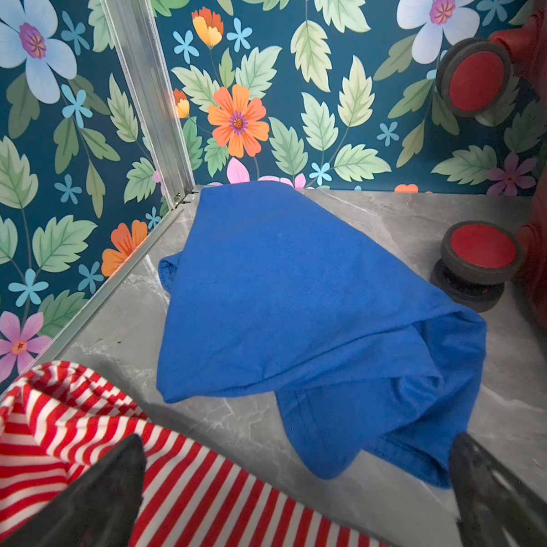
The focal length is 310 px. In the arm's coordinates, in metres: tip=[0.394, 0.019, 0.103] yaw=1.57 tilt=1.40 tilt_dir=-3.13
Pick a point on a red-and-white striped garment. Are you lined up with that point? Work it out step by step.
Red-and-white striped garment: at (66, 415)
Going straight down, the gripper lands at: (305, 543)
Gap right in the image ≈ -0.127 m
Gap up in the image ≈ 0.047 m
Image right, in the arm's axes = (cos(yaw), sin(yaw)) = (cos(1.57), sin(1.57)) = (0.001, 1.000)
Image up, in the arm's axes = (-sin(yaw), cos(yaw)) = (-1.000, 0.001)
Move = gap right × image right + gap up × image up = -0.127 × (0.001, 1.000) + 0.047 × (-1.000, 0.001) = (-0.047, -0.127) m
Target = tip + move = (0.394, 0.019) + (-0.047, -0.127) = (0.347, -0.108) m
Distance to move = √((-0.047)² + (-0.127)²) = 0.135 m
Lined up (within 0.02 m)? 0.135 ≥ 0.02, so no
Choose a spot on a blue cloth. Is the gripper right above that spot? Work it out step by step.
Blue cloth: at (303, 316)
Going straight down, the gripper lands at: (305, 543)
Gap right in the image ≈ 0.002 m
Gap up in the image ≈ 0.121 m
Image right, in the arm's axes = (cos(yaw), sin(yaw)) = (cos(1.57), sin(1.57)) = (0.001, 1.000)
Image up, in the arm's axes = (-sin(yaw), cos(yaw)) = (-1.000, 0.001)
Move = gap right × image right + gap up × image up = 0.002 × (0.001, 1.000) + 0.121 × (-1.000, 0.001) = (-0.121, 0.002) m
Target = tip + move = (0.394, 0.019) + (-0.121, 0.002) = (0.273, 0.021) m
Distance to move = √((-0.121)² + 0.002²) = 0.121 m
Lined up (within 0.02 m)? 0.121 ≥ 0.02, so no
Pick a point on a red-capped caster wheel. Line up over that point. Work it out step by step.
Red-capped caster wheel: at (473, 73)
Going straight down, the gripper lands at: (305, 543)
Gap right in the image ≈ 0.164 m
Gap up in the image ≈ 0.278 m
Image right, in the arm's axes = (cos(yaw), sin(yaw)) = (cos(1.57), sin(1.57)) = (0.001, 1.000)
Image up, in the arm's axes = (-sin(yaw), cos(yaw)) = (-1.000, 0.001)
Move = gap right × image right + gap up × image up = 0.164 × (0.001, 1.000) + 0.278 × (-1.000, 0.001) = (-0.278, 0.164) m
Target = tip + move = (0.394, 0.019) + (-0.278, 0.164) = (0.116, 0.183) m
Distance to move = √((-0.278)² + 0.164²) = 0.323 m
Lined up before the move (within 0.02 m)? 0.323 ≥ 0.02, so no
